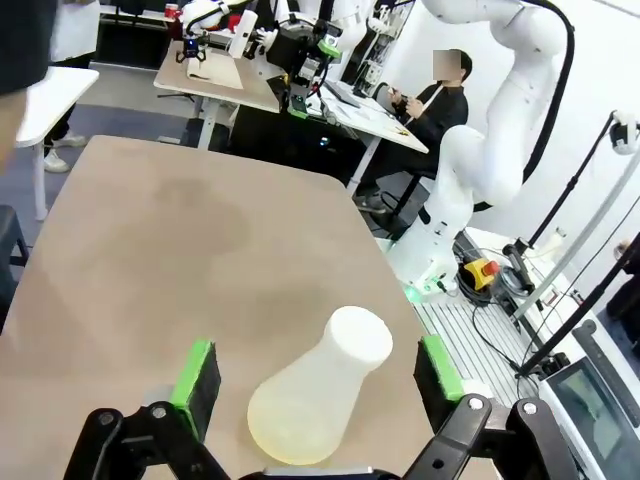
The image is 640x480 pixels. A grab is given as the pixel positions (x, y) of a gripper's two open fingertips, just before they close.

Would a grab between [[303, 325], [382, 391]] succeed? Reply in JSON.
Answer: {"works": true}

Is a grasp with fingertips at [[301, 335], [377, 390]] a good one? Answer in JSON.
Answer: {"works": true}

